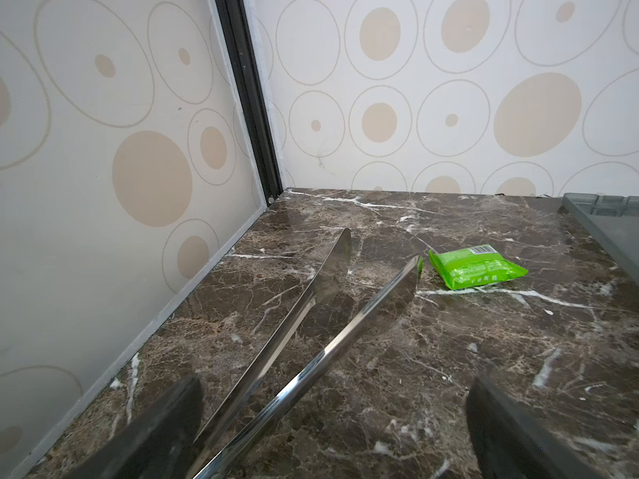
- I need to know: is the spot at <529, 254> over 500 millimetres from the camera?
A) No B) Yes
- A
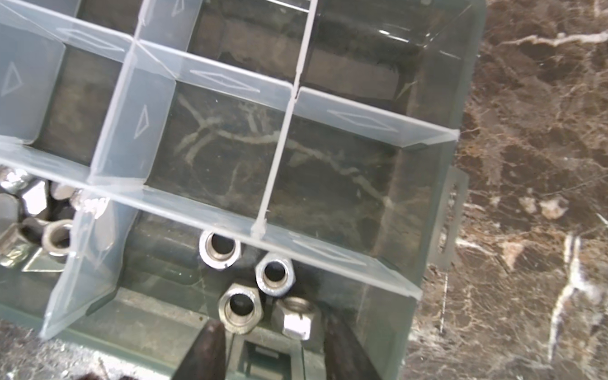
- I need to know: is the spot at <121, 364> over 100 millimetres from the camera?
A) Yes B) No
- A
